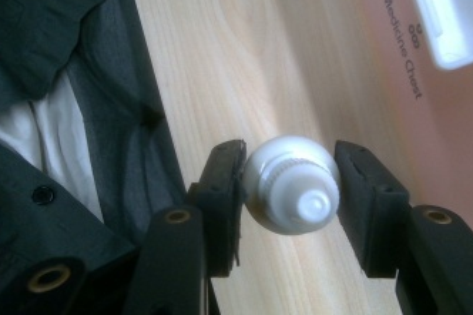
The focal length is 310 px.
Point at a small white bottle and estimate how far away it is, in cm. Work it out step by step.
Pixel: (291, 173)
Edges: (290, 136), (290, 234)
Apparent size = 234 - 136 = 98 px
True size: about 2.8 cm
Distance from the camera = focal length * true size / apparent size = 310 * 2.8 / 98 = 8.9 cm
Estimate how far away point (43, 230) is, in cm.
24.3
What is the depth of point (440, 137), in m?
0.146
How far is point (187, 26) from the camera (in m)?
0.183
